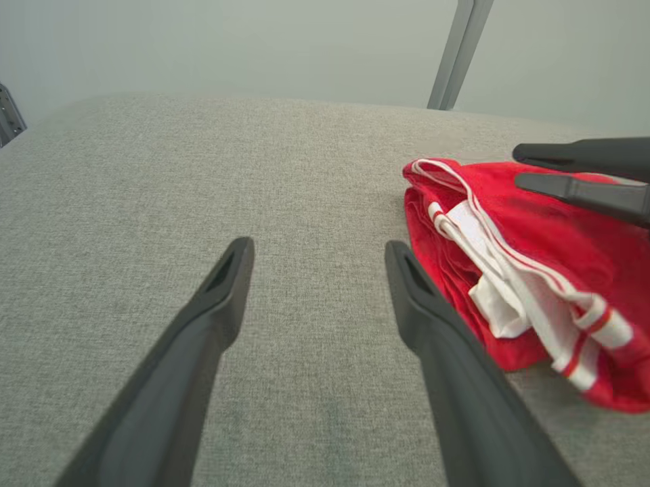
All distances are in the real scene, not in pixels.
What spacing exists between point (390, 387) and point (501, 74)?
0.765m

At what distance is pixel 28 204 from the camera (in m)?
0.230

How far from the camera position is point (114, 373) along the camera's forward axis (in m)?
0.159

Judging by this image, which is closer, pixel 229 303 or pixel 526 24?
pixel 229 303

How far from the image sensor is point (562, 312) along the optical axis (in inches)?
6.28

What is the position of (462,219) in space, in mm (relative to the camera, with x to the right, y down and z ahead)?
(84, -15, 207)

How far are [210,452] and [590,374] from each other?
17.3cm

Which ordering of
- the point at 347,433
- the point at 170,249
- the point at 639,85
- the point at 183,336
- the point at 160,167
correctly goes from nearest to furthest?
the point at 183,336, the point at 347,433, the point at 170,249, the point at 160,167, the point at 639,85

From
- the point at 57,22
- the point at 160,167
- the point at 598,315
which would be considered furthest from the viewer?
the point at 57,22

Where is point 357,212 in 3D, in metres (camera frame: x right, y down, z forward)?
(0.024, -0.023, 0.248)

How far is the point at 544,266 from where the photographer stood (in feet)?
0.562

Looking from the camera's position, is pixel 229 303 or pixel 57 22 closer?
pixel 229 303

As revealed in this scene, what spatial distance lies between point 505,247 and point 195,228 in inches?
7.62

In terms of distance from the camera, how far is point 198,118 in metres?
0.338

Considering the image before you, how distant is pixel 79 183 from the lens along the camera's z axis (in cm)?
24.9

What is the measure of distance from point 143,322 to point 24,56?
2.597 ft

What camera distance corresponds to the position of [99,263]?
0.652 ft

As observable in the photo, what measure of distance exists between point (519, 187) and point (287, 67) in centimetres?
58.0

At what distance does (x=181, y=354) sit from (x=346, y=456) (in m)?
0.120

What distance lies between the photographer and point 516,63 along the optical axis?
68.5 cm

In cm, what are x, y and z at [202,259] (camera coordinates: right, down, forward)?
(-7.8, 1.0, 20.7)

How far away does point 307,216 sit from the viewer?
0.240 m
